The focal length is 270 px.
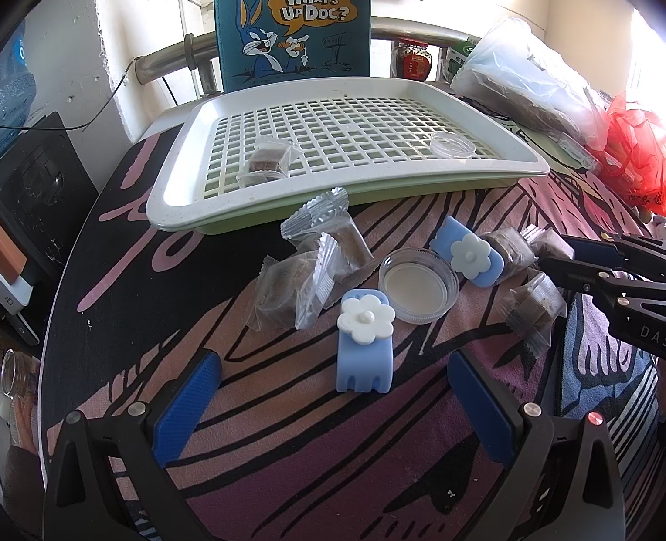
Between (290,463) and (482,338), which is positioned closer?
(290,463)

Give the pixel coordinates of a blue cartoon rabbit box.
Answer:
(292, 31)

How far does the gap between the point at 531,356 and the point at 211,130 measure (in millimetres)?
345

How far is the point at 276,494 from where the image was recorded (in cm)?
7.7

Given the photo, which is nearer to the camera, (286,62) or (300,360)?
(300,360)

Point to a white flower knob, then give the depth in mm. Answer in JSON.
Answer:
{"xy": [365, 342], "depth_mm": 93}

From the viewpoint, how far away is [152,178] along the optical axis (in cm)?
21.4

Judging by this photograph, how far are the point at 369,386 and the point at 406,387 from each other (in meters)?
0.02

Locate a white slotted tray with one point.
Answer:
(506,157)

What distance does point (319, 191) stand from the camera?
5.12 inches

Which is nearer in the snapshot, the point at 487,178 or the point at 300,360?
the point at 300,360

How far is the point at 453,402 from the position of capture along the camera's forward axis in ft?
0.32

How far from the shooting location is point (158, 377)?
0.341ft

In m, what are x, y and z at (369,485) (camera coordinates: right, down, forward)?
(0.014, 0.084, 0.079)

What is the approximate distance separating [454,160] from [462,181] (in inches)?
0.99

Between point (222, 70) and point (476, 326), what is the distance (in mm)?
472

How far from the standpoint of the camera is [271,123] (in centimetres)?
24.6

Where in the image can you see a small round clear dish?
(419, 285)

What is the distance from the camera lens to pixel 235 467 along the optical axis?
82 mm

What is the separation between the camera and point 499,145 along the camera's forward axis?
0.21 m

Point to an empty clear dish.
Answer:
(453,145)

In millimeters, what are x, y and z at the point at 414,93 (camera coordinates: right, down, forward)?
(117, -254, 310)
